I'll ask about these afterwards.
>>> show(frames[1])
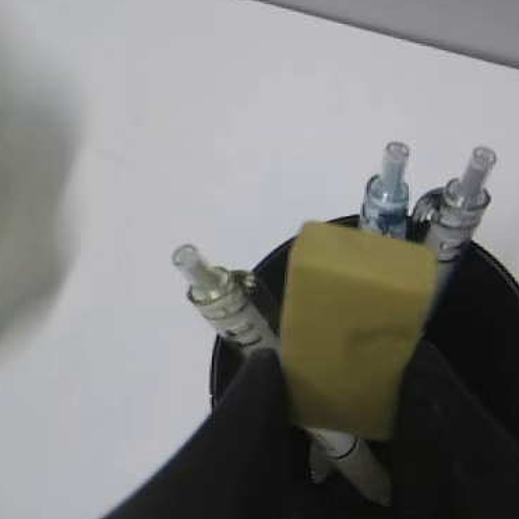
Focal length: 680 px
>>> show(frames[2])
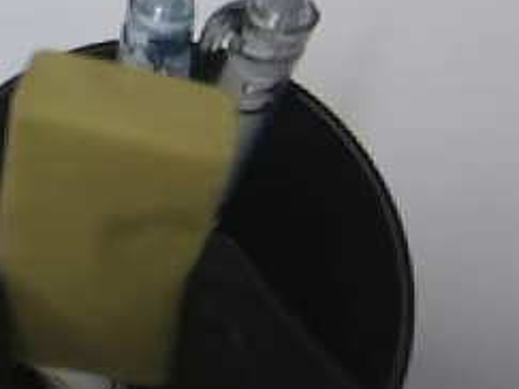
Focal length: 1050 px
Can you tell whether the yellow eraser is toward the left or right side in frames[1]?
Right
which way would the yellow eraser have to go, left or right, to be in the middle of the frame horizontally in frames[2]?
Right
